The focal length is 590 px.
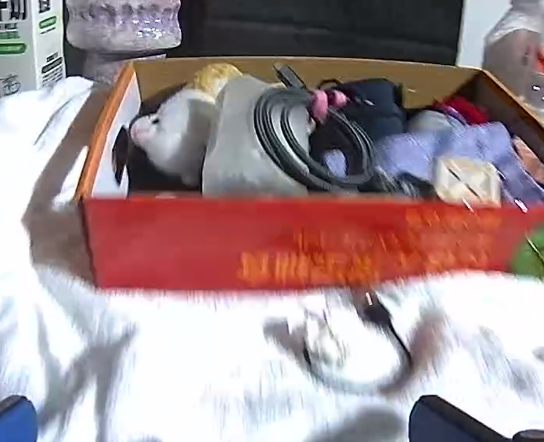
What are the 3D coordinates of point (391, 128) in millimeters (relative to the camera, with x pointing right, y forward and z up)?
(89, 426, 69)

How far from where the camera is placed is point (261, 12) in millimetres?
548

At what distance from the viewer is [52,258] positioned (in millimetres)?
347

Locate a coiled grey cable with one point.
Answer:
(294, 123)

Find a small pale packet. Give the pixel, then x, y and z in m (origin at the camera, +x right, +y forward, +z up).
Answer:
(466, 182), at (0.125, 0.364, 0.025)

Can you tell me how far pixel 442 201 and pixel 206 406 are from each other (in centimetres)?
17.8

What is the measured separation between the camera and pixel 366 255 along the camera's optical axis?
341mm

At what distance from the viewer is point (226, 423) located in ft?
0.764

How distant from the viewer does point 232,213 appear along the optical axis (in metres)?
0.317

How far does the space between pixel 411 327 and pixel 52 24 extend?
17.35 inches

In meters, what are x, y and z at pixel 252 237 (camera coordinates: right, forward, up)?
(-0.011, 0.328, -0.009)

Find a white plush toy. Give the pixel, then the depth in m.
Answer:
[169, 128], 0.408 m

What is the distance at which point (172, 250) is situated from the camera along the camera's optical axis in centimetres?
32.8

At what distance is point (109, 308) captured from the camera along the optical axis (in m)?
0.318

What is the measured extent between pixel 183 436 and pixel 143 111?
1.156 feet

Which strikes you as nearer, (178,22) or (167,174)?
(167,174)

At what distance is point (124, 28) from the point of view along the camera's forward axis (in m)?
0.542

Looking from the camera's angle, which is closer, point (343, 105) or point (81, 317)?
point (81, 317)

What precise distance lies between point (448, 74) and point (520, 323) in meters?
0.280
